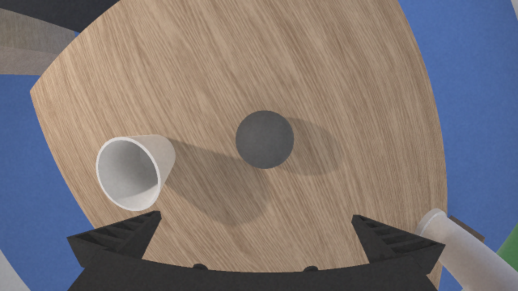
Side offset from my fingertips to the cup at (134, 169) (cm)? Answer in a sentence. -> The side-to-side move that centers the gripper on the cup at (134, 169) is 16.1 centimeters to the left.
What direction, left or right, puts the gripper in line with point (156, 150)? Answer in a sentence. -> The lateral correction needed for point (156, 150) is to the left.
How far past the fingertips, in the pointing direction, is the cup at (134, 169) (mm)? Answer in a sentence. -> To be level with the cup at (134, 169), the gripper must still advance 137 millimeters.
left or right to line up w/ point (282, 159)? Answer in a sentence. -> To center on point (282, 159), the arm must translate right.
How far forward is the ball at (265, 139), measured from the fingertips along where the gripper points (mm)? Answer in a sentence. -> The remaining forward travel before the fingers are even with the ball at (265, 139) is 110 millimeters.
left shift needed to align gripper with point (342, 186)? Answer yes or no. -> no
